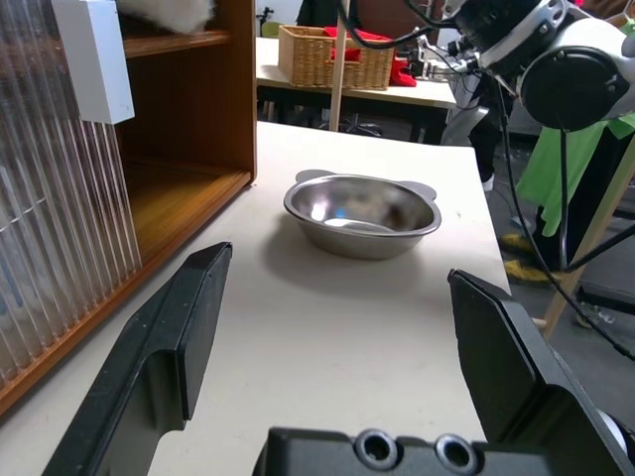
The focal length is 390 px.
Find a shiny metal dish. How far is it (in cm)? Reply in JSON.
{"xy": [362, 212], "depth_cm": 40.8}
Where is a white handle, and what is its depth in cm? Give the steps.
Location: (94, 55)
Edge pixels: (68, 66), (123, 51)
Size in the image = sqrt((123 - 68)^2 + (66 - 51)^2) = 57 px
Physical size ≈ 2.6 cm
Distance from the camera = focal length * physical size / size in the image = 390 * 2.6 / 57 = 17.8 cm
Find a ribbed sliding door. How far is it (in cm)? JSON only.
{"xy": [50, 228], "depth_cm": 19.7}
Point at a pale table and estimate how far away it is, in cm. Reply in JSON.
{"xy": [337, 338], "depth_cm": 26.7}
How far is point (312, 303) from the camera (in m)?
0.297
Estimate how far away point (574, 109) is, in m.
0.264
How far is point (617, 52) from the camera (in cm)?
25.3
